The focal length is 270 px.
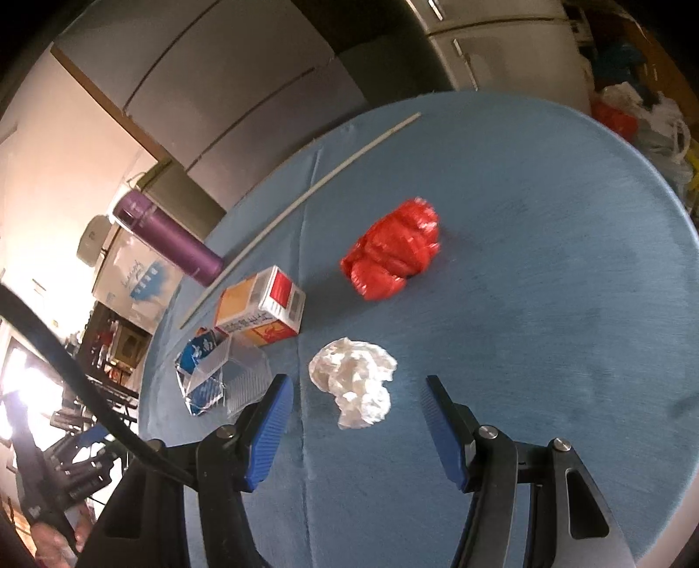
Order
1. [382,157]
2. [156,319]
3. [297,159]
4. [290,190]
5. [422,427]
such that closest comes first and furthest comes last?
1. [422,427]
2. [382,157]
3. [290,190]
4. [297,159]
5. [156,319]

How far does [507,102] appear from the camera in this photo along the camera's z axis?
271mm

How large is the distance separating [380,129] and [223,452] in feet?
1.63

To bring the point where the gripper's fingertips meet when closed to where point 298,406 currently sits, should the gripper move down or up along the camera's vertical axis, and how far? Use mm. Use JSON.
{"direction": "down", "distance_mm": 42}

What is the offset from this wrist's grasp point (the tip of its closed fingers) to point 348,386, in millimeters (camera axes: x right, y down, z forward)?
(-5, 8, 19)

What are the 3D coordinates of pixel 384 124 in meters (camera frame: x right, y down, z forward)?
(0.055, -0.334, 0.403)

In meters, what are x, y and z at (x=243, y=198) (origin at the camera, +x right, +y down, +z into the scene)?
(-0.281, -0.279, 0.596)

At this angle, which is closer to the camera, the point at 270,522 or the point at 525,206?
the point at 270,522

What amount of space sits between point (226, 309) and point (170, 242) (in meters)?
0.23

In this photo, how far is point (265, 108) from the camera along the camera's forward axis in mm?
527

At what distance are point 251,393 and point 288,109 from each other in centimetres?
67.6

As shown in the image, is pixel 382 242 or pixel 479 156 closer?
pixel 382 242

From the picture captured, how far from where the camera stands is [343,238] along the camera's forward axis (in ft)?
0.91

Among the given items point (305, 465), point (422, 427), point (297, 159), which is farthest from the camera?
point (297, 159)

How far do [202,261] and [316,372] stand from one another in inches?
13.97

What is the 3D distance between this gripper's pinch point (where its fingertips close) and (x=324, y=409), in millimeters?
73

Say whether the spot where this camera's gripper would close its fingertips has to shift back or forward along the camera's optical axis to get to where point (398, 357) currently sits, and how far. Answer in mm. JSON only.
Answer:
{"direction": "forward", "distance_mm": 49}

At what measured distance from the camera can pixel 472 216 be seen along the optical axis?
20.5cm

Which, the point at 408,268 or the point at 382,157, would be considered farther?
the point at 382,157

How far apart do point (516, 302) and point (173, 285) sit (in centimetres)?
140.7

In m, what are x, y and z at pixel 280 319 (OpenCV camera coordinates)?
(-0.062, 0.009, 0.220)

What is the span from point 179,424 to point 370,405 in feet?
0.98

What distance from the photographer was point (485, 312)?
0.16m

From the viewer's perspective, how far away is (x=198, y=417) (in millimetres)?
262

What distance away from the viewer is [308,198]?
14.93 inches

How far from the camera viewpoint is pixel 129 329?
2404mm

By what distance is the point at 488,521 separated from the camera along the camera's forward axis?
1.59 inches
